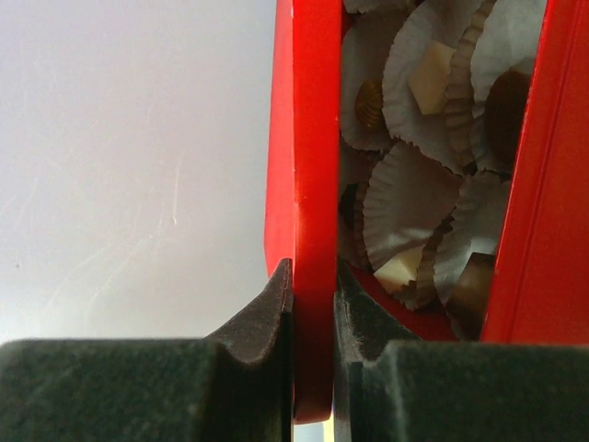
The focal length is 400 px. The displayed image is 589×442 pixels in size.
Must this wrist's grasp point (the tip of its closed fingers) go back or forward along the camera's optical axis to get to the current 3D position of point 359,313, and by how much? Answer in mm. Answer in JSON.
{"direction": "back", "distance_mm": 57}

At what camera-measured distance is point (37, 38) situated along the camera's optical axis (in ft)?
1.13

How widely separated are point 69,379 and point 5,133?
1.251 feet

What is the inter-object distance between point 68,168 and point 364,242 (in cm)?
26.5

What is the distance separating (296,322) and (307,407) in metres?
0.04

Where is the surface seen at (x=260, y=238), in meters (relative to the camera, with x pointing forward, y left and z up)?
(0.417, 0.034, -0.018)

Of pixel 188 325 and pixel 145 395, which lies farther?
pixel 188 325

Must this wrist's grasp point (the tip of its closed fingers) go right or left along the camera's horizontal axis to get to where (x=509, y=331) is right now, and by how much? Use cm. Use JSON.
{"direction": "right", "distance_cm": 6.0}

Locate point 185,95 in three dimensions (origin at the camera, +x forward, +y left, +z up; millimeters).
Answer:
(388, 103, 119)

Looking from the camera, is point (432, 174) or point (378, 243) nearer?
point (432, 174)

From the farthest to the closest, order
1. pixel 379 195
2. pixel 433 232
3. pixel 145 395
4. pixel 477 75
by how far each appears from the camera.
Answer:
pixel 379 195
pixel 433 232
pixel 477 75
pixel 145 395

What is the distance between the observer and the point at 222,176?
1.318 feet

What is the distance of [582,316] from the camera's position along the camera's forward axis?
0.13m

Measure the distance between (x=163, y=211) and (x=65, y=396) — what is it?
366mm

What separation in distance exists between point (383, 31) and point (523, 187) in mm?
167

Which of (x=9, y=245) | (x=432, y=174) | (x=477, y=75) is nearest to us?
(x=477, y=75)

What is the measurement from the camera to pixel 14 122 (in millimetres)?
339

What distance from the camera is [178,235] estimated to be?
0.39 m

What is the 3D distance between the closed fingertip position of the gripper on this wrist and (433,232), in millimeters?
76

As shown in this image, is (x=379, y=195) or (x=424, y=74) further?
(x=379, y=195)

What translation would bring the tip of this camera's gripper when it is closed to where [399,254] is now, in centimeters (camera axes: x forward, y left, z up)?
(6.7, -5.0, -0.1)

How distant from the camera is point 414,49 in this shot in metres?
0.21

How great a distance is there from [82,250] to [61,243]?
0.056ft

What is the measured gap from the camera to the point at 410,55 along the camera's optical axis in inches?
8.40

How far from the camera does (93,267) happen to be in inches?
14.26

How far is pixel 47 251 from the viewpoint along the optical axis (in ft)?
1.14

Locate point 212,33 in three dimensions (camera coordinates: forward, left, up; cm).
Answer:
(39.5, 8.0, 18.2)
